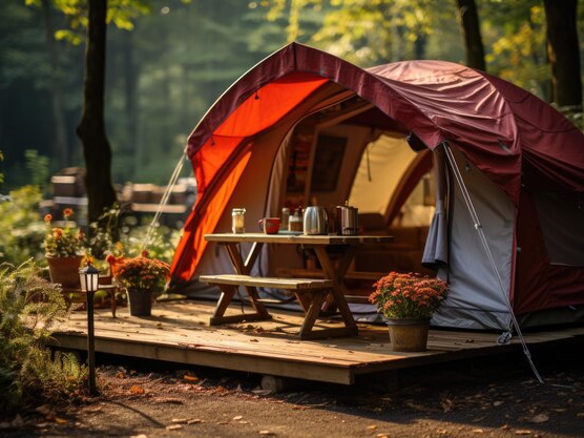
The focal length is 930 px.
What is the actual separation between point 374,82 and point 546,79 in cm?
1481

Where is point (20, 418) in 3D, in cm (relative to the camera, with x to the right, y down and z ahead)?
(-155, 114, 530)

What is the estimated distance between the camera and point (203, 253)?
32.1 ft

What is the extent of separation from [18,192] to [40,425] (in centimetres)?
872

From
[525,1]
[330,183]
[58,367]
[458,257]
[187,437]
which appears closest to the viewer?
[187,437]

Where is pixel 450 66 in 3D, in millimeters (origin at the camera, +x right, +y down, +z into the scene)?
(1520, -1464, 8890)

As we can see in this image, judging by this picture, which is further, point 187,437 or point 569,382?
point 569,382

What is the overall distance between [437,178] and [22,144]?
97.1 feet

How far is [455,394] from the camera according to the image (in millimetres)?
6084

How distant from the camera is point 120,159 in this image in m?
40.4

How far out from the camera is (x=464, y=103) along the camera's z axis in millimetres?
7953

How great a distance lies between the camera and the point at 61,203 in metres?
18.7

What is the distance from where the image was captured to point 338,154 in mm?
10107

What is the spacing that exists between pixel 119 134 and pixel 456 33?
52.5 ft

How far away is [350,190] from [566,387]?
15.1ft

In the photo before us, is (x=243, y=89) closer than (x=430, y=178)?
Yes

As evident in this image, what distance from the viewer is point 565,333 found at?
712 centimetres

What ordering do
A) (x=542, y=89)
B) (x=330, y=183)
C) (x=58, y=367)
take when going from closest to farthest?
(x=58, y=367) < (x=330, y=183) < (x=542, y=89)

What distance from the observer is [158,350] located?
676 centimetres

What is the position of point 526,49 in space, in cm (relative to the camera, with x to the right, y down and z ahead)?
(536, -386, 2111)

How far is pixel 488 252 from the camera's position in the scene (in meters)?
6.60

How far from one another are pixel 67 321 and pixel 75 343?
51cm
